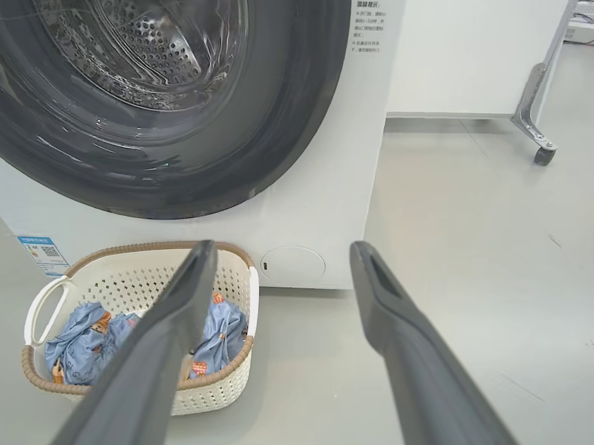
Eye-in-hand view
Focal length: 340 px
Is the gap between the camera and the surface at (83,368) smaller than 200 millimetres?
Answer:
no
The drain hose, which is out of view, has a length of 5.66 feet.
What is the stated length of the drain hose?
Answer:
The stated length of the drain hose is 5.66 feet.
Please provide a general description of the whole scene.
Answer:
A white front-loading washing machine with a large dark round door stands on a pale, smooth floor. In front of it is a light-coloured basket holding crumpled blue fabric with orange parts, and two dark gripper fingers extend into the foreground. To the right, there is a white panel and a metal support with a caster wheel.
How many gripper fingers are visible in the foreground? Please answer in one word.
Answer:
Two
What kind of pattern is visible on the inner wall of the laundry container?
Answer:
Rows of small holes
